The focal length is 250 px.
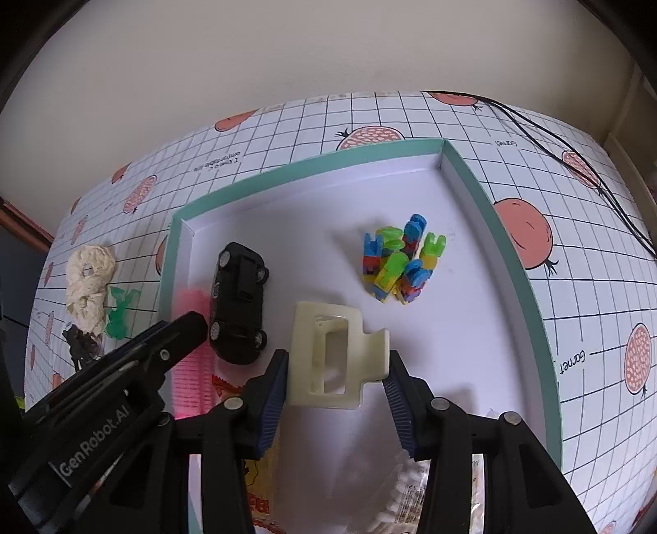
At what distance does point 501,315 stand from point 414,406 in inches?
3.91

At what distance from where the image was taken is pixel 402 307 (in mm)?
146

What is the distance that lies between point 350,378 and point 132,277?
0.25 metres

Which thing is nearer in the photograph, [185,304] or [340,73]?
[185,304]

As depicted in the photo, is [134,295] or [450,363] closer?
[450,363]

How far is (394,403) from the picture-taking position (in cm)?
9.1

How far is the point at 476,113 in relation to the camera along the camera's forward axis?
203mm

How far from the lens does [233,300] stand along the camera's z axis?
138 millimetres

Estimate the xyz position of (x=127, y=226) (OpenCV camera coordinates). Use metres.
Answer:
(-0.275, -0.085, 0.247)

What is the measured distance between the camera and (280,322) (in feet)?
0.52

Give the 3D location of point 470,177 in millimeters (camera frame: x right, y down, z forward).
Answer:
(93, -76, 141)

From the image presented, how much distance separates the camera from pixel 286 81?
0.26 metres

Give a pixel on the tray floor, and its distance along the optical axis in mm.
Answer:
(312, 197), 187 mm

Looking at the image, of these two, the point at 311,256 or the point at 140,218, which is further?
the point at 140,218

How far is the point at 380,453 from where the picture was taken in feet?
0.39

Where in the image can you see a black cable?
(561, 139)

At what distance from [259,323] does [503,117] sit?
1.112 ft

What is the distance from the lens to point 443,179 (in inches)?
6.80

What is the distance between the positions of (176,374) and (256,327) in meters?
0.06

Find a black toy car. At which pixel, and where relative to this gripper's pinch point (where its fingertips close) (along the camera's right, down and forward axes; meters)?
(238, 304), offset (-0.056, -0.028, 0.012)
